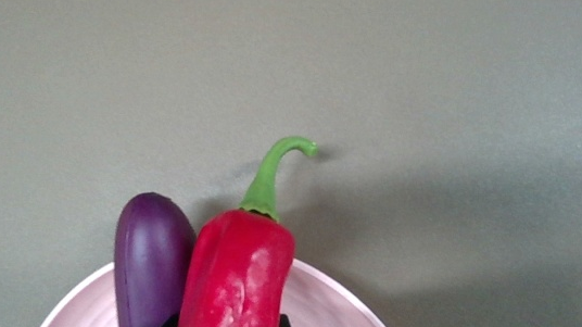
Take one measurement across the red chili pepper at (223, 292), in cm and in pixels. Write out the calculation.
Actual size ≈ 3.1 cm
Endpoints: (185, 286), (281, 301)
Size in the image = √((281 - 185)² + (301 - 286)²) = 97 px
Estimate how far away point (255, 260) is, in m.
0.12
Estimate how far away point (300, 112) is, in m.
0.21
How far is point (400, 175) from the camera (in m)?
0.20
